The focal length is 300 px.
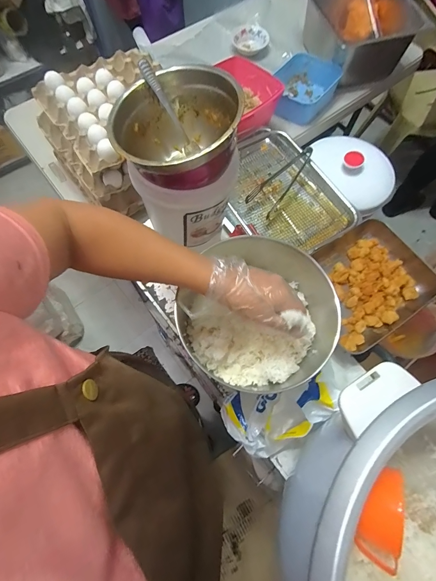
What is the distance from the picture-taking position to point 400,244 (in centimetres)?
62.8

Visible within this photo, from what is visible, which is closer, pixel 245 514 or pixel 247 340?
pixel 247 340

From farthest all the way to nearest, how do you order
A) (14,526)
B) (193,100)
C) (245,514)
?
(245,514), (193,100), (14,526)

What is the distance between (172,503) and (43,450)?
138 millimetres

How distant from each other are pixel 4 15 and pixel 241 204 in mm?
1361

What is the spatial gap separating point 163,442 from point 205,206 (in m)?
0.31

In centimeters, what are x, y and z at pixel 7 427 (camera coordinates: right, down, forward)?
(-11.5, 7.5, 15.7)

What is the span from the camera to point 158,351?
1.31 metres

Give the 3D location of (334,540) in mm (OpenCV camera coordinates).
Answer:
(93, 200, 238)

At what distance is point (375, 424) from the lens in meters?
0.28

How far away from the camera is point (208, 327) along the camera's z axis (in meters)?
0.47

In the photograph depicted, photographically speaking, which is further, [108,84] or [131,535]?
[108,84]

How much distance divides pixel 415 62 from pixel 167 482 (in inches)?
49.76

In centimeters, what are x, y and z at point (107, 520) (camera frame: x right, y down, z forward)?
(-7.6, 15.6, 19.9)

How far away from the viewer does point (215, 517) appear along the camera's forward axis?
0.34m

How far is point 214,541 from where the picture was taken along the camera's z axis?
0.33 m

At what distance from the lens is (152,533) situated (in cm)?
22.4

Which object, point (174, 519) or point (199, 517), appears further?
point (199, 517)

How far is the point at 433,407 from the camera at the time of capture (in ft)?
0.90

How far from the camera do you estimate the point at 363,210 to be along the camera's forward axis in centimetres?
79.5

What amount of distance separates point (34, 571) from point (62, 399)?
0.279 feet

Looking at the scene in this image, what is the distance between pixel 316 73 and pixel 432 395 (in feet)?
3.11

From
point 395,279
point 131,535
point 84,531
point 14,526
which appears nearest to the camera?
point 14,526
